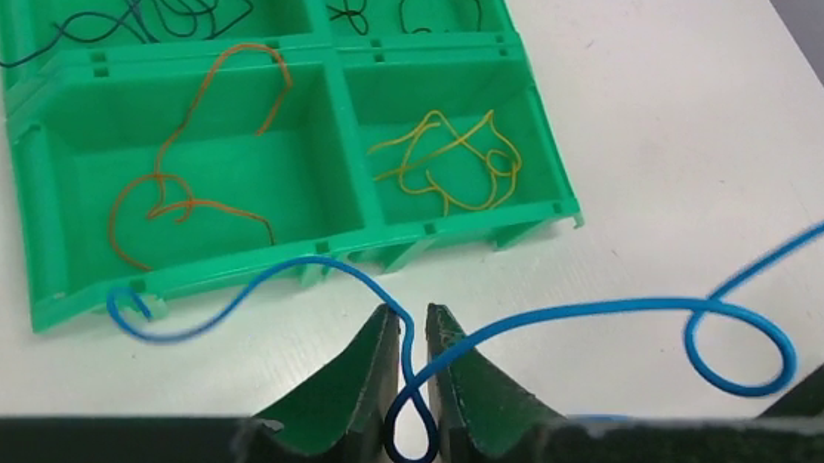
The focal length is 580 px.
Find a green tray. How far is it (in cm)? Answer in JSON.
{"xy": [93, 110], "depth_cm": 30.8}
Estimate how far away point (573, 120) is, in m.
0.49
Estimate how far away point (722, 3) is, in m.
0.61
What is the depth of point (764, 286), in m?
0.51
